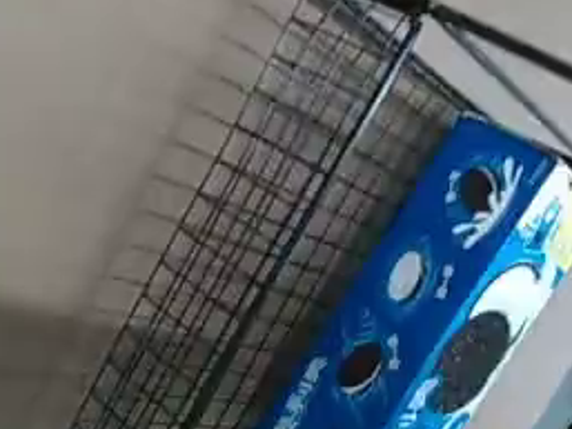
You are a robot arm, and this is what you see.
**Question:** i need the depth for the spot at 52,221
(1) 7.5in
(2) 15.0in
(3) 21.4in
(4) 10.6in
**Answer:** (4)

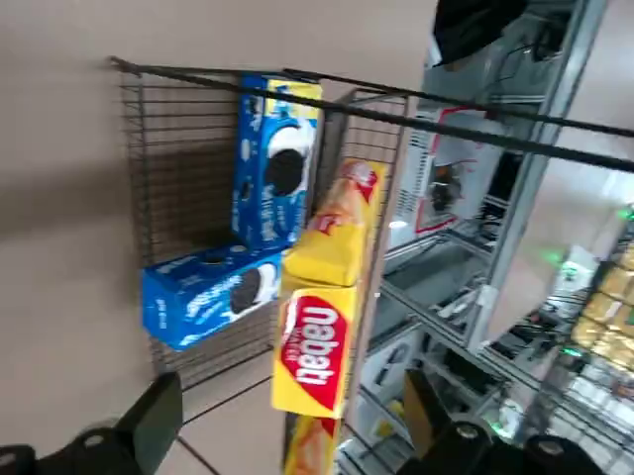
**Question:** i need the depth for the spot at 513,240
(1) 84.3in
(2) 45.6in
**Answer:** (2)

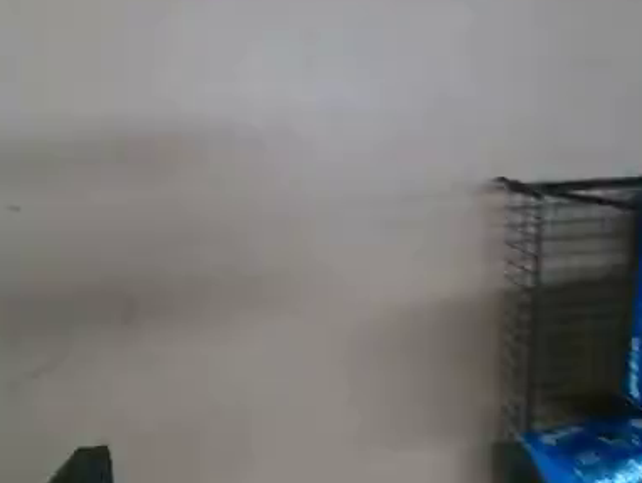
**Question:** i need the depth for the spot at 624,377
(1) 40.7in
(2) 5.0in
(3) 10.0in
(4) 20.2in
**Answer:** (4)

